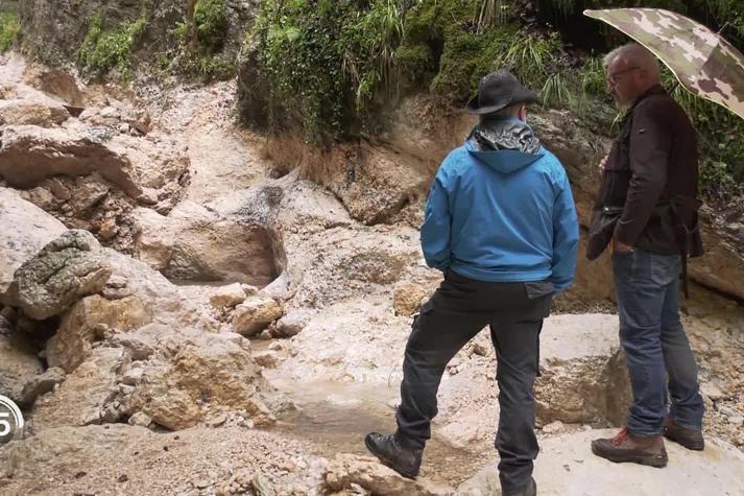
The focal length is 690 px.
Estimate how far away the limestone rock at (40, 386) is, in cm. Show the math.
Edges: (17, 404), (61, 369)
Physical size: about 38.1 cm
Size in the image = sqrt((61 - 17)^2 + (404 - 369)^2) = 56 px
Depth = focal length * physical size / size in the image = 690 * 38.1 / 56 = 469.4 cm
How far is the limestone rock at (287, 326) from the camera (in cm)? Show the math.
Edges: (271, 331), (309, 318)
Physical size: about 38.6 cm
Size in the image = sqrt((309 - 271)^2 + (331 - 318)^2) = 40 px
Depth = focal length * physical size / size in the image = 690 * 38.6 / 40 = 665.9 cm
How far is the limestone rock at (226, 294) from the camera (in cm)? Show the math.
Edges: (209, 302), (247, 291)
Physical size: about 40.5 cm
Size in the image = sqrt((247 - 209)^2 + (302 - 291)^2) = 40 px
Depth = focal length * physical size / size in the image = 690 * 40.5 / 40 = 698.6 cm
